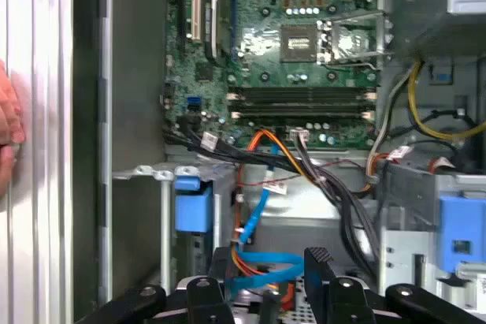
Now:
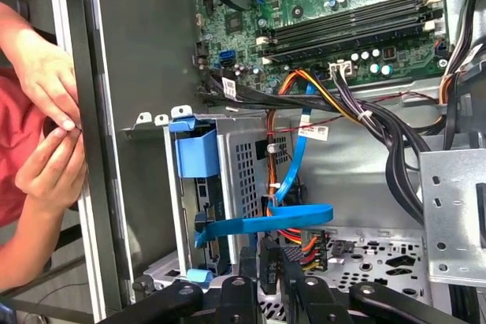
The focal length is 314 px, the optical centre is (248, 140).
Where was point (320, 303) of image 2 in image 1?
on the gripper
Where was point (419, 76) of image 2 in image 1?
[352, 148]
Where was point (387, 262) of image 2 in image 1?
hidden
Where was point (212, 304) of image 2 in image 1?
on the gripper
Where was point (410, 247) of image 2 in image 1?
hidden
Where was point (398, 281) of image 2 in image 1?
hidden
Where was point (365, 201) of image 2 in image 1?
[300, 241]
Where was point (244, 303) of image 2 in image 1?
on the gripper
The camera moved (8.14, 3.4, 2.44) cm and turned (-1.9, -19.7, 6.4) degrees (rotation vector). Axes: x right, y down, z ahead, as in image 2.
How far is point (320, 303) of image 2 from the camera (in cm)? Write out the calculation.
Match in image 1: it moves with the camera, so can't triangulate
Depth by eye ≈ 9.3 cm
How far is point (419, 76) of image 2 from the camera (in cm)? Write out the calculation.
Match in image 1: (352, 148)
Lens distortion: small
Corrected for the turn = (352, 148) rotated by (1.9, 19.7, -6.4) degrees = (493, 117)
Shift in x = 493 − 419 = 74 px
Pixels from centre = 493 − 248 = 245 px
Depth = (focal length × move right − pixels from centre × move ahead) / shift = (314 × 8.14 − 245 × 2.44) / 74 = (2555.96 − 597.8) / 74 = 1958.16 / 74 = 26.5 cm
